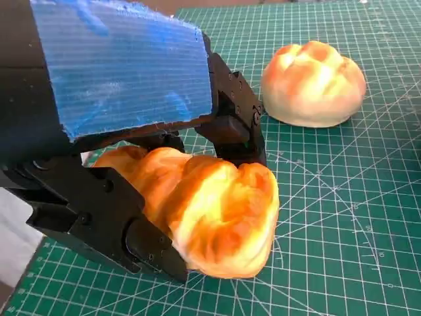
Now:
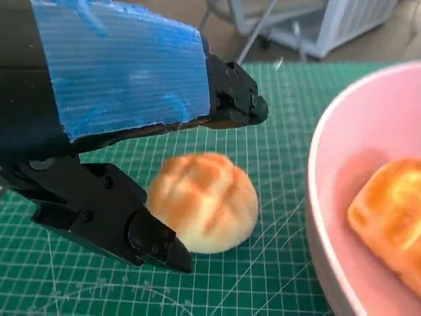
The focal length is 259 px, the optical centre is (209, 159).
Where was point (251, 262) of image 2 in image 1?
[356, 137]
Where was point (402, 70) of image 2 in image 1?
out of view
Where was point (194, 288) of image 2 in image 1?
[304, 153]
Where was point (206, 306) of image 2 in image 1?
[317, 164]
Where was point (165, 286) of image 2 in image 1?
[278, 151]
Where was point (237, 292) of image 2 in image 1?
[346, 156]
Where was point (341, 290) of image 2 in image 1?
out of view
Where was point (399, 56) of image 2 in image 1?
out of view
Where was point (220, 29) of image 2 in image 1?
hidden
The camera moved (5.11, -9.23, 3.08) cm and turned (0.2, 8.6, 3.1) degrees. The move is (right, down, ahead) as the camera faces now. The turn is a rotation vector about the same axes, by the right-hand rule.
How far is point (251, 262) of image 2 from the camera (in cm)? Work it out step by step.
In image 1: (356, 137)
Lens distortion: small
Without the rotation = (356, 137) rotated by (-0.2, -8.6, -3.1) degrees = (307, 133)
Disparity in y = 133 - 262 = -129 px
Pixels from centre = 133 - 159 = -26 px
Depth = (focal length * move down - pixels from centre * move ahead) / disparity = (259 * (-9.23) - (-26) * 3.08) / (-129) = (-2390.57 - (-80.08)) / (-129) = -2310.49 / (-129) = 17.9 cm
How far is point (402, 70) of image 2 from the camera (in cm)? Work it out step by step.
In image 1: out of view, so can't triangulate
Depth ~ 14.8 cm
